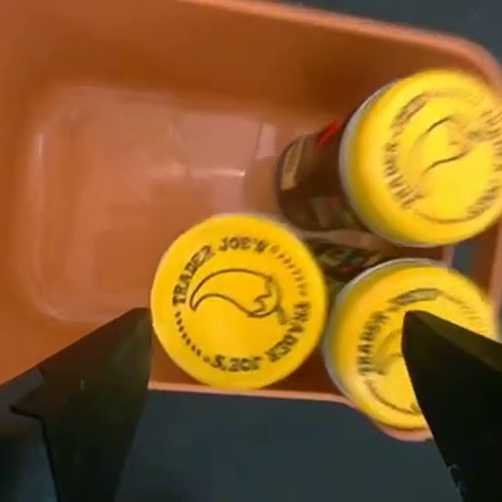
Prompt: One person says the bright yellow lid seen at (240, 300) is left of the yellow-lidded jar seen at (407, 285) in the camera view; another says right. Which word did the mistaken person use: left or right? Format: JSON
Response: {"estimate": "right"}

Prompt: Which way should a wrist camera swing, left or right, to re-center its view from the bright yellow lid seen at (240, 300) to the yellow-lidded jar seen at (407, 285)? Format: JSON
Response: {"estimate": "right"}

